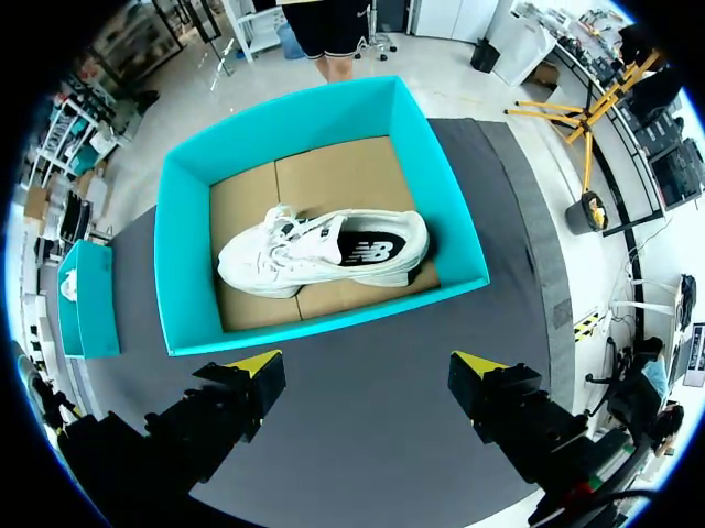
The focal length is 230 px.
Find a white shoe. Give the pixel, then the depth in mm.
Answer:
(325,253), 223 mm

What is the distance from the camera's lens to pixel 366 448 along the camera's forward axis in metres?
0.306

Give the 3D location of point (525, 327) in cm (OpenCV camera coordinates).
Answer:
(28.1, 10.0, 33.4)

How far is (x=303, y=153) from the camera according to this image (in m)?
0.359

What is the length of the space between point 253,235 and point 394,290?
0.695 feet

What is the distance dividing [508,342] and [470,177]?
29.9 cm

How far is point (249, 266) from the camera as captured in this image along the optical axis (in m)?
0.265

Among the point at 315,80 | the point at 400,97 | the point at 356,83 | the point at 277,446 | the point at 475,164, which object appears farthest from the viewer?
the point at 315,80

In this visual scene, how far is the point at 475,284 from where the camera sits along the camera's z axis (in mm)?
202

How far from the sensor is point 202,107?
1232 millimetres

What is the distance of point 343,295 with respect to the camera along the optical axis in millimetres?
332

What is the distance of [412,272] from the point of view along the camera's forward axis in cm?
33.5

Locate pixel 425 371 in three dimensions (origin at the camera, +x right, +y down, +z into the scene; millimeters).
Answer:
(89, 154, 325)

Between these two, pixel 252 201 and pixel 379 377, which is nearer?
pixel 379 377

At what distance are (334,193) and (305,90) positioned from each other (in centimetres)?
17.0

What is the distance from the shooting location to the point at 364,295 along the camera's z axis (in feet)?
1.088

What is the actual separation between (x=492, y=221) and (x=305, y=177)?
1.078ft

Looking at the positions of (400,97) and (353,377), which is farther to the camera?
(353,377)
